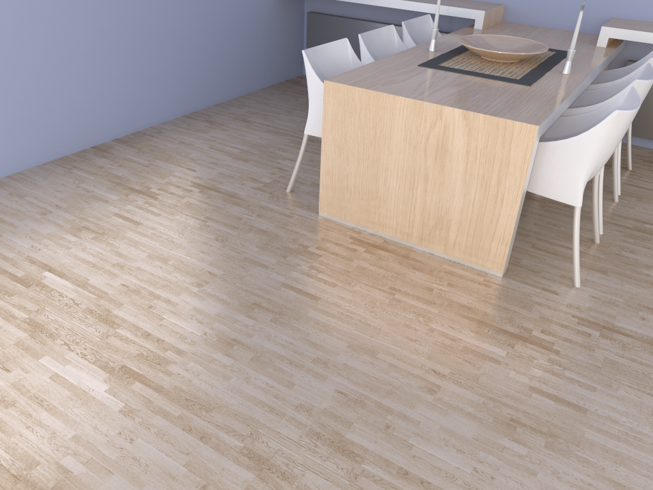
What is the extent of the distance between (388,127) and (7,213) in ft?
6.47

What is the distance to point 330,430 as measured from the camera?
179 cm

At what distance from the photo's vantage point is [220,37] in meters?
4.39

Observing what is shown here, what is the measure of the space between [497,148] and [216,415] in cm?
152

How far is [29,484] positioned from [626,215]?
10.2ft

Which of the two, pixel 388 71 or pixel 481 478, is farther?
pixel 388 71

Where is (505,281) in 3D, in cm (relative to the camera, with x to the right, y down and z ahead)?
(81, 17, 256)

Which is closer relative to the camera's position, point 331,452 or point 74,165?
point 331,452

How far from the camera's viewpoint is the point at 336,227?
2.92 m

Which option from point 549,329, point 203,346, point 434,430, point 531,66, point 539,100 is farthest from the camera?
point 531,66

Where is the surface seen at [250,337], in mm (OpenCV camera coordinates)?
(-288, 352, 2158)

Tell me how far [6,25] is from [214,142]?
1351mm

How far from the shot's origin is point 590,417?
188cm

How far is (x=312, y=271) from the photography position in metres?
2.56

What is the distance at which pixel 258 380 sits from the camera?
6.44 feet

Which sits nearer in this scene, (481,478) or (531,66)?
(481,478)

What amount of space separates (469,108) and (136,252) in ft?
5.34

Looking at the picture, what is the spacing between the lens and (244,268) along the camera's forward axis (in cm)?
256

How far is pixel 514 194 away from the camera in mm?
2388

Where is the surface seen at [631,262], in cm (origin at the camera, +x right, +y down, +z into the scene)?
(148, 9, 275)

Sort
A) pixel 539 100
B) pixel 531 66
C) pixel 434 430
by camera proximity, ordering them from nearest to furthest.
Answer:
pixel 434 430 → pixel 539 100 → pixel 531 66

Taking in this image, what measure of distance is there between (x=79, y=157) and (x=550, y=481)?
315 centimetres

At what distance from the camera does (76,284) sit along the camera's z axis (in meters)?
2.40
